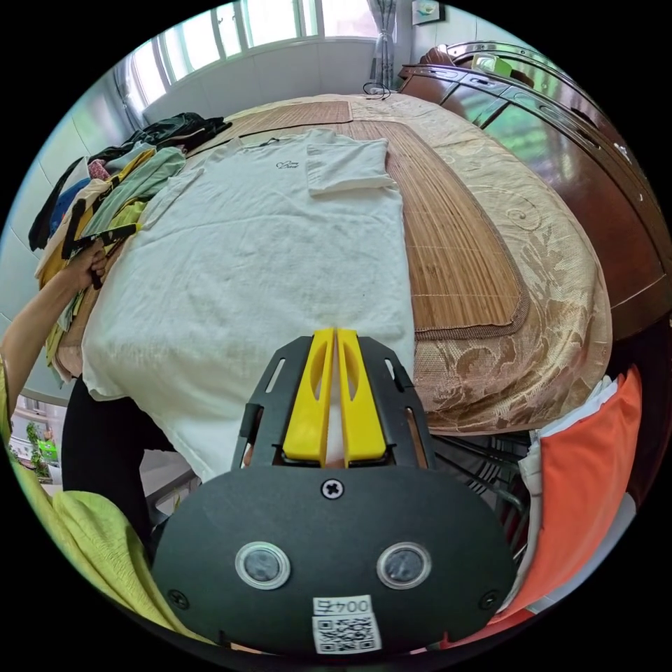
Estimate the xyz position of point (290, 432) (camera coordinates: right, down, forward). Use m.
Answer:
(-0.016, 0.033, 0.064)

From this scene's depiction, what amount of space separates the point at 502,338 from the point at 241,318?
0.876 feet

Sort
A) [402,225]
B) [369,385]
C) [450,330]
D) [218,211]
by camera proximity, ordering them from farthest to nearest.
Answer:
1. [218,211]
2. [402,225]
3. [450,330]
4. [369,385]

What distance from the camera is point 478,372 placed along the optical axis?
163mm

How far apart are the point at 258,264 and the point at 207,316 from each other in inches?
3.06

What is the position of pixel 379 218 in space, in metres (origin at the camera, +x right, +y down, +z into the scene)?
(0.056, -0.149, 0.210)

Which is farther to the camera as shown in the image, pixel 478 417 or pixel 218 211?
pixel 218 211

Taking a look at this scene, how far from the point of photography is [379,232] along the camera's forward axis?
0.662ft

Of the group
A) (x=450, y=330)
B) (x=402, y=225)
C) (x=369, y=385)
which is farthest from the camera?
(x=402, y=225)

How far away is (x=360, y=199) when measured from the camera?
0.224 m

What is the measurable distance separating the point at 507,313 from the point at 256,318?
0.263m

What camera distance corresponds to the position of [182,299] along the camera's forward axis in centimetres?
19.2

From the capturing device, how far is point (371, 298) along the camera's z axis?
174mm

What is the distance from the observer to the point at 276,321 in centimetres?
17.0

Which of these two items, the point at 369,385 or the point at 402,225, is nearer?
the point at 369,385

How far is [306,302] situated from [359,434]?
132 mm

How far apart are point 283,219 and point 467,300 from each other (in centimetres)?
23.4

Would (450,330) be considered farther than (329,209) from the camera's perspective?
No

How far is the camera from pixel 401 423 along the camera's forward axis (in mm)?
67

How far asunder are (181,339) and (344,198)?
266mm

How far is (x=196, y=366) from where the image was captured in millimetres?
167

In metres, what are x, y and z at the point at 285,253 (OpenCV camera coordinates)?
(-0.052, -0.092, 0.193)

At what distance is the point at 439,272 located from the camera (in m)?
0.186
